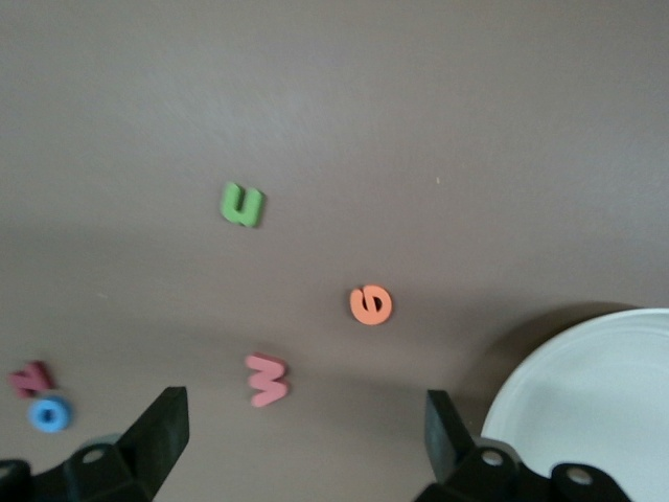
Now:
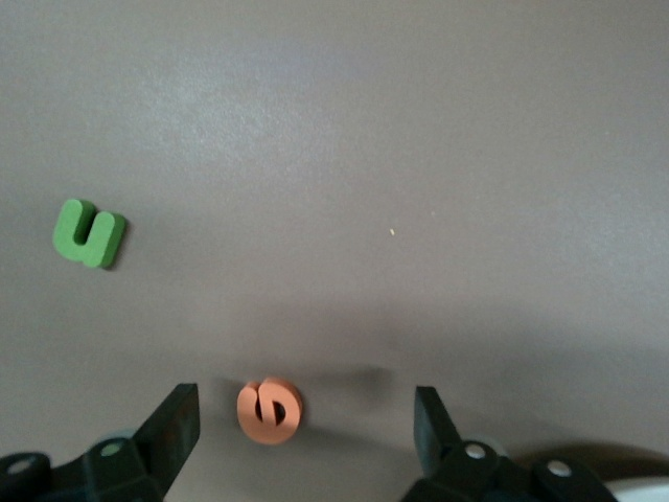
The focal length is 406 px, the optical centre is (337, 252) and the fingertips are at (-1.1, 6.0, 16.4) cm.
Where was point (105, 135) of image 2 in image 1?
[244, 140]
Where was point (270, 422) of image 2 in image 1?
[372, 309]
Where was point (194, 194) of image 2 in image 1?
[307, 172]
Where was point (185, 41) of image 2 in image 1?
[288, 72]
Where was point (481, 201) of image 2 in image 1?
[494, 154]
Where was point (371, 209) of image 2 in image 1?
[422, 167]
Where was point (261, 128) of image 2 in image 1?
[345, 123]
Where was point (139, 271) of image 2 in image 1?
[277, 228]
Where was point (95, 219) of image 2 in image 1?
[246, 195]
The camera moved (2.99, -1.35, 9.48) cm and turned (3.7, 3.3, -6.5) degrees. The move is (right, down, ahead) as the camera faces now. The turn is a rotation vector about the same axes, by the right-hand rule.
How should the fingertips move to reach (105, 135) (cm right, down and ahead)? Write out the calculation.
Same point in image 1: (244, 140)
Lens distortion: small
With the camera's turn undone = (244, 140) rotated by (-3.7, -3.3, 6.5) degrees = (233, 155)
Parallax in x = 233 - 105 = 128 px
Pixels from centre = 233 - 337 = -104 px
Depth = (focal length * move right - pixels from centre * move ahead) / parallax = (406 * 2.99 - (-104) * 9.48) / 128 = (1213.94 - (-985.92)) / 128 = 2199.86 / 128 = 17.2 cm
Right of the camera: about -10.0 cm
Down from the camera: about -5.0 cm
From the fingertips = (right, down, depth) - fingertips = (-10.0, -5.0, 17.2) - (-1.1, 6.0, 16.4) = (-8.9, -11.0, 0.8) cm
Between the fingers? no
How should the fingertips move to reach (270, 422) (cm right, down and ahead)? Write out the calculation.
Same point in image 1: (372, 309)
Lens distortion: small
With the camera's turn undone = (372, 309) rotated by (-3.7, -3.3, 6.5) degrees = (341, 338)
Parallax in y = 338 - 422 = -84 px
Pixels from centre = 338 - 252 = 86 px
Depth = (focal length * move down - pixels from centre * move ahead) / parallax = (406 * (-1.35) - 86 * 9.48) / (-84) = (-548.1 - 815.28) / (-84) = -1363.38 / (-84) = 16.2 cm
Right of the camera = (x - centre x) * depth / focal length = (270 - 337) * 16.2 / 406 = -2.7 cm
Down from the camera = (y - centre y) * depth / focal length = (422 - 252) * 16.2 / 406 = 6.8 cm
From the fingertips = (right, down, depth) - fingertips = (-2.7, 6.8, 16.2) - (-1.1, 6.0, 16.4) = (-1.6, 0.8, -0.2) cm
Between the fingers? yes
